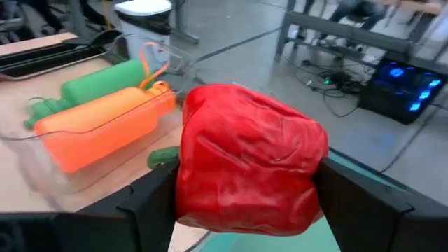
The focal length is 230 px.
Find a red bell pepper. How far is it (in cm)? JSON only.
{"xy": [249, 168], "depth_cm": 7.7}
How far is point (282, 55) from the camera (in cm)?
272.7
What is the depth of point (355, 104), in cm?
205.3
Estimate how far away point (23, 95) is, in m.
0.415
